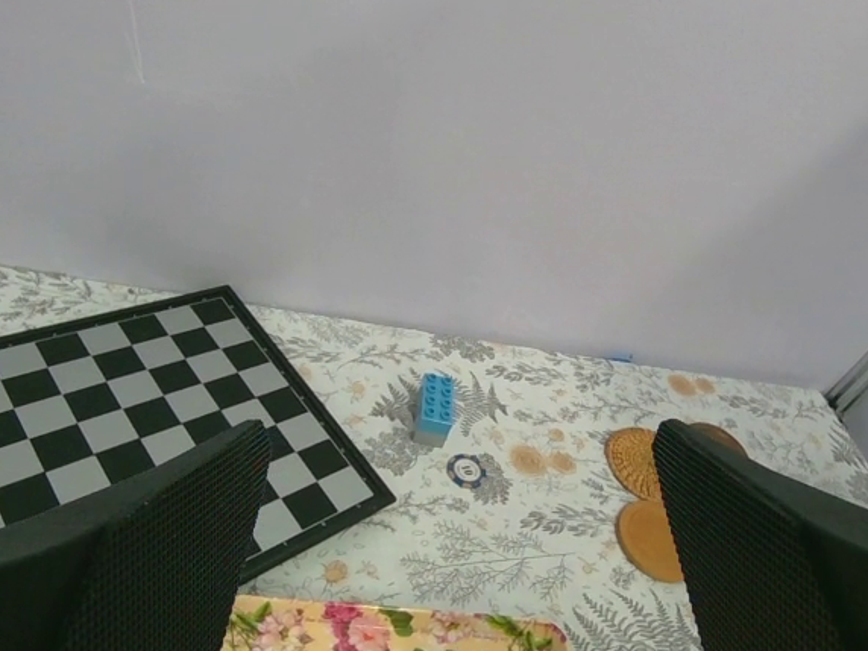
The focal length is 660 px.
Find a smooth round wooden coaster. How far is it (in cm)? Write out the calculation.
Location: (647, 542)
Edges: (635, 503), (657, 580)
Size in pixels = sqrt((657 - 635)**2 + (580 - 503)**2) = 80 px
True size ~ 8.0 cm
Distance = focal length * true size / size in pixels = 660 * 8.0 / 80 = 66.0 cm
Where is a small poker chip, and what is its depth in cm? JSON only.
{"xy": [468, 474], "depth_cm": 64.7}
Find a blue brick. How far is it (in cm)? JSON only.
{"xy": [436, 402], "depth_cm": 65.4}
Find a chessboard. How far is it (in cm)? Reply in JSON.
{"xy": [26, 418], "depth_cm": 52.4}
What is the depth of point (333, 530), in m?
0.537
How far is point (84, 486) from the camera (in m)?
0.498
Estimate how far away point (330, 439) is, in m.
0.602
